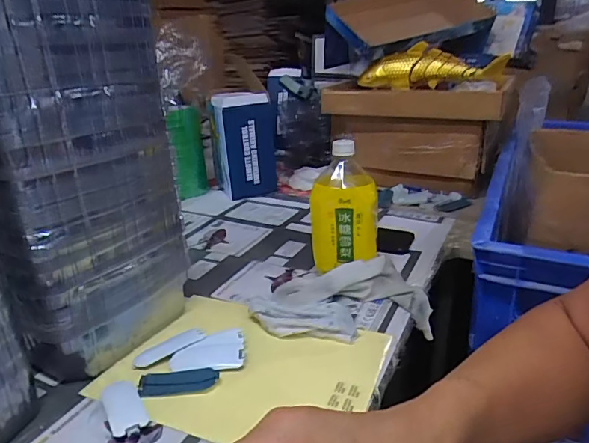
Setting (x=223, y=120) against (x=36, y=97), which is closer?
(x=36, y=97)

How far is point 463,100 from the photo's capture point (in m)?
0.889

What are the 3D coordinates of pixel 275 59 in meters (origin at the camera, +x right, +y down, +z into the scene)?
(-0.056, -0.476, 1.326)

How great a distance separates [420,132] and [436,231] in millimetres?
250

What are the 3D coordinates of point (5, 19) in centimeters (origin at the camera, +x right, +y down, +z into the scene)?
(-23.2, -16.2, 36.2)

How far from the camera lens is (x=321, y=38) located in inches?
48.95

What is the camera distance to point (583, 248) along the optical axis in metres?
0.579

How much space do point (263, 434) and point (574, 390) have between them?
0.800 ft

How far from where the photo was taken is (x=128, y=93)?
46.7 centimetres

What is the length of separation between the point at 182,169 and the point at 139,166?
54.6 cm

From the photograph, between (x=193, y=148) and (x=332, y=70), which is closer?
(x=193, y=148)

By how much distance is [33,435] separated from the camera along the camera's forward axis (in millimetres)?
435

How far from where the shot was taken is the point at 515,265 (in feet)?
1.813

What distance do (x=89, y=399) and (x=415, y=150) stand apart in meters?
0.796

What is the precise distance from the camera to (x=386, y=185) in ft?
3.502

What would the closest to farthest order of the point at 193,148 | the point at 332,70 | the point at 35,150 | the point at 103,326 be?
1. the point at 35,150
2. the point at 103,326
3. the point at 193,148
4. the point at 332,70

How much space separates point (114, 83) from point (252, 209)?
54.6 centimetres

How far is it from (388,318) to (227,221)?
0.434 meters

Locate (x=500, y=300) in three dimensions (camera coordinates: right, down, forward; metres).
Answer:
(0.266, 0.102, 0.583)

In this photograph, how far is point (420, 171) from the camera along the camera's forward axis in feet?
3.345

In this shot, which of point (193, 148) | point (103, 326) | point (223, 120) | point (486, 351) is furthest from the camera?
point (193, 148)

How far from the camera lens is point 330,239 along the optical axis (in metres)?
0.652

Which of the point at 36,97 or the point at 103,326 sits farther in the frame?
the point at 103,326
